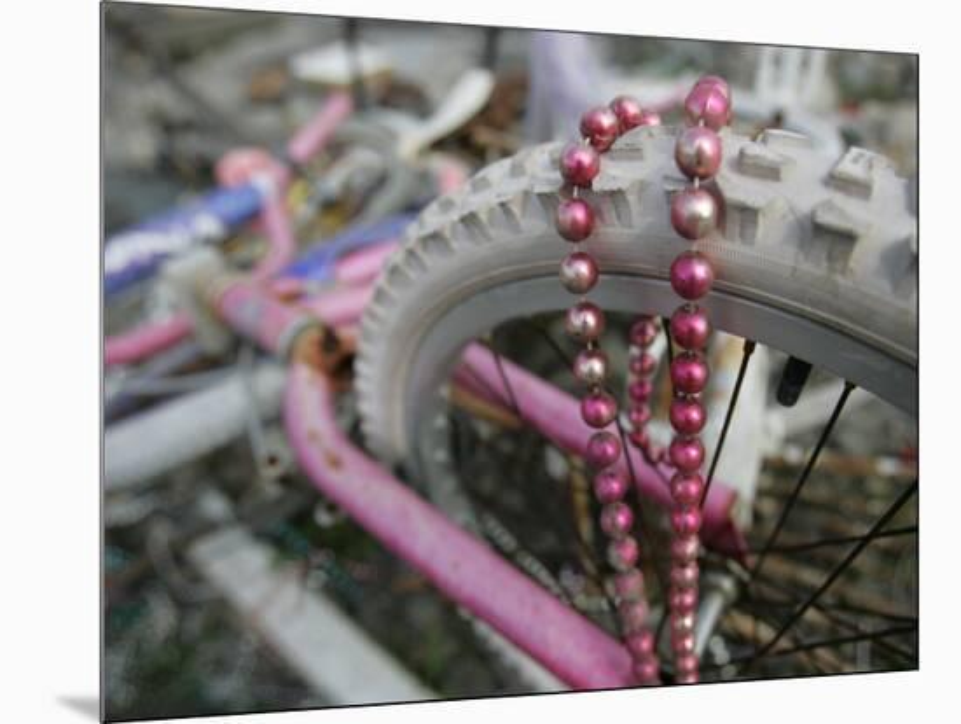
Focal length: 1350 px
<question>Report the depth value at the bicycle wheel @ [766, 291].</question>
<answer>70.0 centimeters</answer>
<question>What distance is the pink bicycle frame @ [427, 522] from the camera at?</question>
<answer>84.9 centimeters</answer>
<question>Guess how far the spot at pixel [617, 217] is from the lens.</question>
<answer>71.3 centimeters</answer>
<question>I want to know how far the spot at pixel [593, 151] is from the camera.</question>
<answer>70.5 centimeters</answer>
